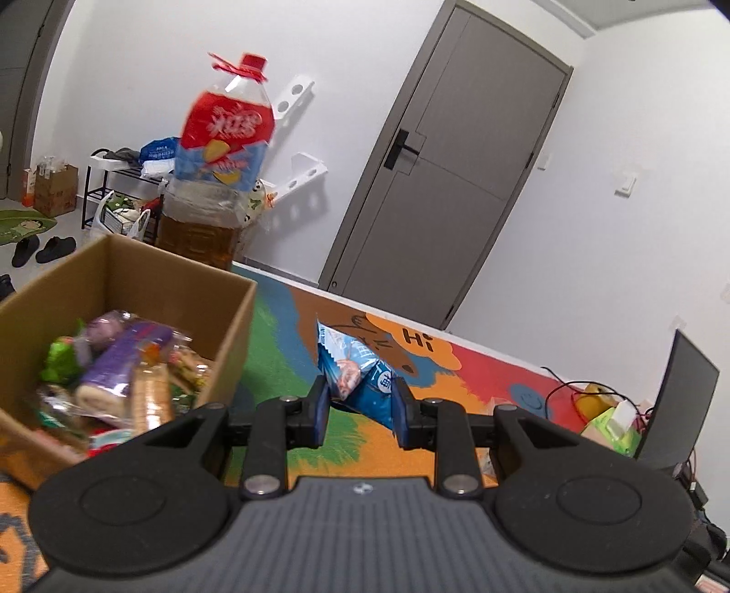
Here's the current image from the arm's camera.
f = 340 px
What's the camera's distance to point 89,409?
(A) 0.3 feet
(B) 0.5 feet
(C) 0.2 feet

B

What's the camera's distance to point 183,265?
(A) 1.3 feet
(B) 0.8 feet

B

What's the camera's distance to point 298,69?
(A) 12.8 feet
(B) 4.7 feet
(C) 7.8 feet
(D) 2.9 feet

B

